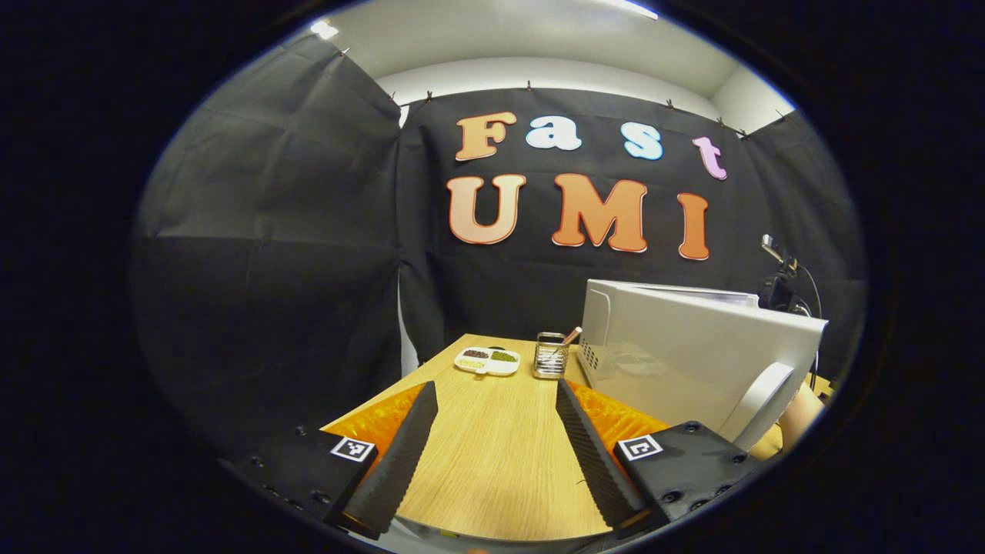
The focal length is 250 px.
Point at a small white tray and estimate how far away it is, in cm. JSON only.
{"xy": [483, 366], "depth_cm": 51.1}
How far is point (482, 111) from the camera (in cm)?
92.4
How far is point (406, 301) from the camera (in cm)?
103.7
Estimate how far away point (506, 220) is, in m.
0.884
